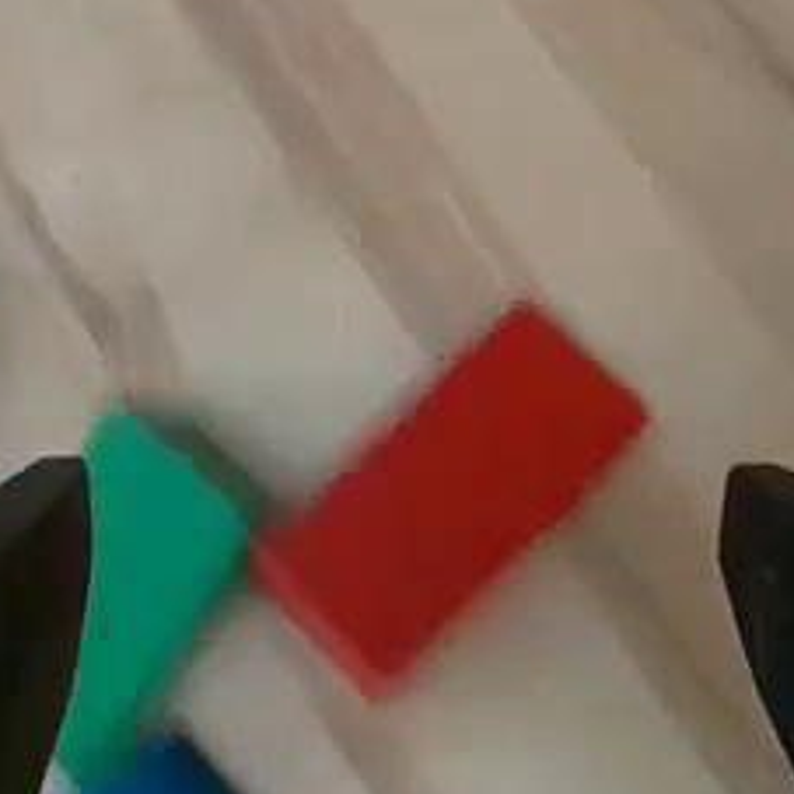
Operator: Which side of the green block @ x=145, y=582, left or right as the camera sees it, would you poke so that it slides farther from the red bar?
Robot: right
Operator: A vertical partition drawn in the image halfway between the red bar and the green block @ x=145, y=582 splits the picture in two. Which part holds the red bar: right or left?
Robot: right
